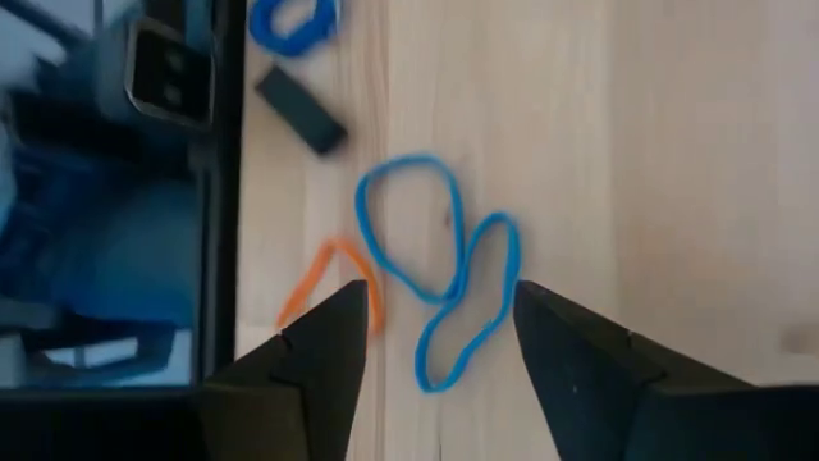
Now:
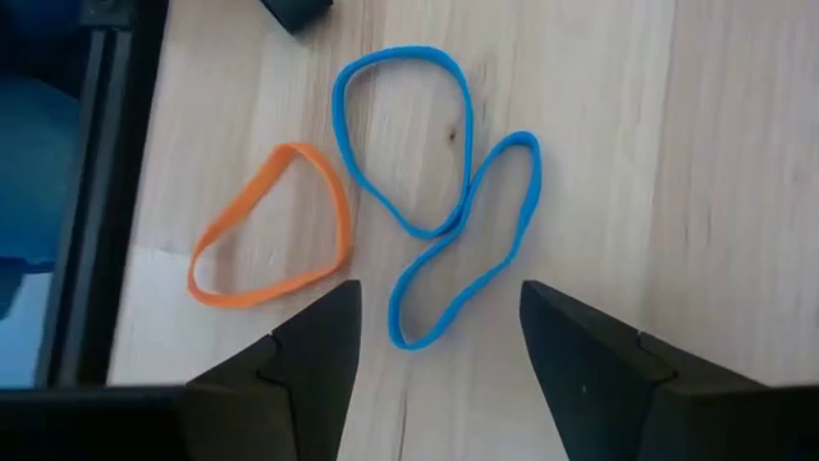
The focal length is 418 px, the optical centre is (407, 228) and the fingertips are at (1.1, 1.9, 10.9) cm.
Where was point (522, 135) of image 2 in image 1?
[499, 213]
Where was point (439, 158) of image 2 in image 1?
[439, 237]
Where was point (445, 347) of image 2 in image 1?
[464, 391]
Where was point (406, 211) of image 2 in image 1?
[419, 283]
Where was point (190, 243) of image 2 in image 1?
[274, 318]
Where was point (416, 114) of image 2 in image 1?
[418, 205]
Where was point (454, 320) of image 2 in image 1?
[467, 365]
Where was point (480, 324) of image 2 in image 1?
[489, 370]
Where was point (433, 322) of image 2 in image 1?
[450, 367]
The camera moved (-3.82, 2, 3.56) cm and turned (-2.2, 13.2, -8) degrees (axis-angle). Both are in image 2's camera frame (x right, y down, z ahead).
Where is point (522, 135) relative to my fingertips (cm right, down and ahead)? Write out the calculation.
Same point in image 1: (499, 213)
Lens distortion: small
Without the rotation = (499, 213) rotated by (2.2, -13.2, 8) degrees = (404, 203)
Shift in x = 404 - 522 = -118 px
Pixels from centre = 404 - 407 = -3 px
Depth = (focal length · move right - pixels from centre · move ahead) / shift = (418 · (-3.82) - (-3) · 3.56) / (-118) = (-1596.76 - (-10.68)) / (-118) = -1586.08 / (-118) = 13.4 cm
Right of the camera = (x - centre x) · depth / focal length = (522 - 407) · 13.4 / 418 = 3.7 cm
Down from the camera = (y - centre y) · depth / focal length = (135 - 228) · 13.4 / 418 = -3.0 cm
Offset = (right, down, depth) - fingertips = (3.7, -3.0, 13.4) - (1.1, 1.9, 10.9) = (2.6, -4.9, 2.5) cm
Between the fingers? no
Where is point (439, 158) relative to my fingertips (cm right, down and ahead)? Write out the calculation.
Same point in image 1: (439, 237)
Lens distortion: small
Without the rotation = (439, 237) rotated by (2.2, -13.2, 8) degrees = (342, 219)
Shift in x = 342 - 439 = -97 px
Pixels from centre = 342 - 407 = -65 px
Depth = (focal length · move right - pixels from centre · move ahead) / shift = (418 · (-3.82) - (-65) · 3.56) / (-97) = (-1596.76 - (-231.4)) / (-97) = -1365.36 / (-97) = 14.1 cm
Right of the camera = (x - centre x) · depth / focal length = (439 - 407) · 14.1 / 418 = 1.1 cm
Down from the camera = (y - centre y) · depth / focal length = (158 - 228) · 14.1 / 418 = -2.4 cm
Offset = (right, down, depth) - fingertips = (1.1, -2.4, 14.1) - (1.1, 1.9, 10.9) = (0.0, -4.3, 3.2) cm
Between the fingers? no
